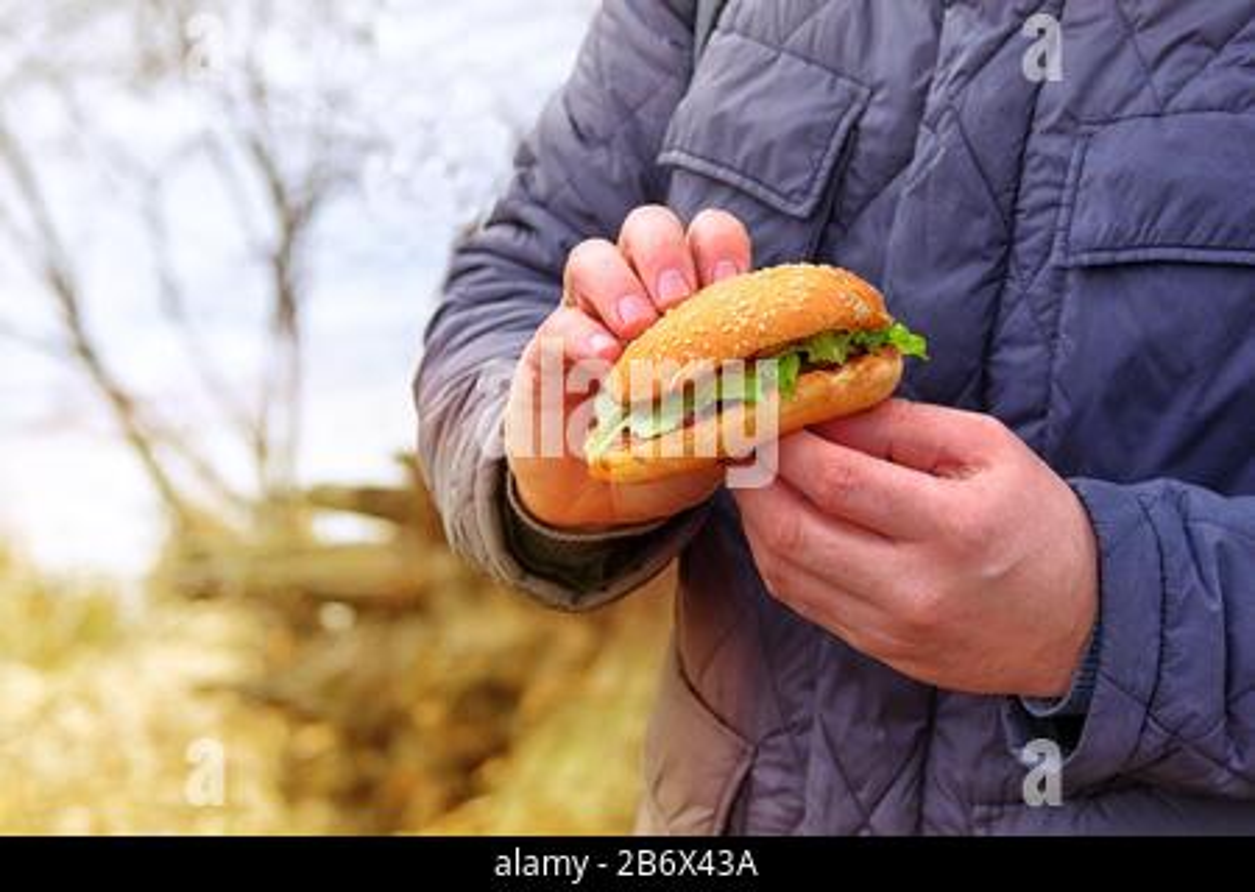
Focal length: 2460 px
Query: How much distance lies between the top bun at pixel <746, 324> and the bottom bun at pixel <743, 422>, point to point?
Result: Approx. 1.3 inches
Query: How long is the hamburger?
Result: Approx. 4.2 inches
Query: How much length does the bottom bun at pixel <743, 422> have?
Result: Approx. 4.0 inches
